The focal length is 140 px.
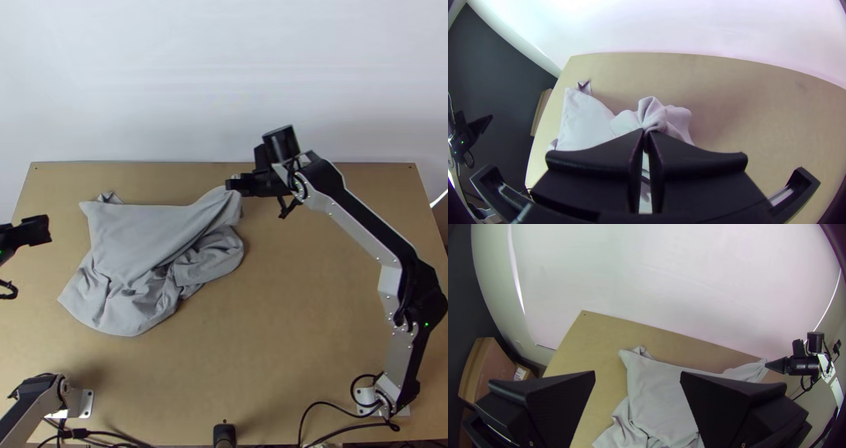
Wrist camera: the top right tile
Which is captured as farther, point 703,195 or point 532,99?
point 532,99

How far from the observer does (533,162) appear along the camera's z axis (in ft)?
1.47

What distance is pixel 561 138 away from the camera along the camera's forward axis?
0.39 metres

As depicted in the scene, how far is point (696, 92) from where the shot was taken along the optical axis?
295 mm

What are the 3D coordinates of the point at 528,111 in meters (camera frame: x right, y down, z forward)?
(-1.259, 0.179, 1.133)

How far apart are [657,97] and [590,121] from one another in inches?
7.58

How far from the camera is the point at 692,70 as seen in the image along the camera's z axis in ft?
1.06

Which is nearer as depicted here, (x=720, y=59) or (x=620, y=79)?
(x=720, y=59)

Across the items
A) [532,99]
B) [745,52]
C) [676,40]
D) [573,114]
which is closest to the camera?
[745,52]

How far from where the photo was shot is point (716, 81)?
0.929 feet

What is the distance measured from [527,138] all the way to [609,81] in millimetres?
1459

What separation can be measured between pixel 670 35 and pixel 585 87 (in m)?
0.33

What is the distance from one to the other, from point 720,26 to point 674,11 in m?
0.10

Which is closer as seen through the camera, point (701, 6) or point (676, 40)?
point (701, 6)

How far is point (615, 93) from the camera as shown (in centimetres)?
39.3

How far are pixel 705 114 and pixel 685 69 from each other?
0.12m

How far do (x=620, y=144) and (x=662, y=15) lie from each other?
0.30m

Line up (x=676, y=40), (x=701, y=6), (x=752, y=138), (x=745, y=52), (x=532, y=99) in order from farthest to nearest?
1. (x=532, y=99)
2. (x=676, y=40)
3. (x=745, y=52)
4. (x=701, y=6)
5. (x=752, y=138)

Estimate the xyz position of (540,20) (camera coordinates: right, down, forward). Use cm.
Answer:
(-45.3, -31.6, 42.3)

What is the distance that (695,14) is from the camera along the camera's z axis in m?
0.25

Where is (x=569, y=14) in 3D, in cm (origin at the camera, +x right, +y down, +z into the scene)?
(-25.1, -26.1, 36.4)

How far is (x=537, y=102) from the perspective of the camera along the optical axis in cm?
124.4

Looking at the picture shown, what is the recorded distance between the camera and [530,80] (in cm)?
114.8
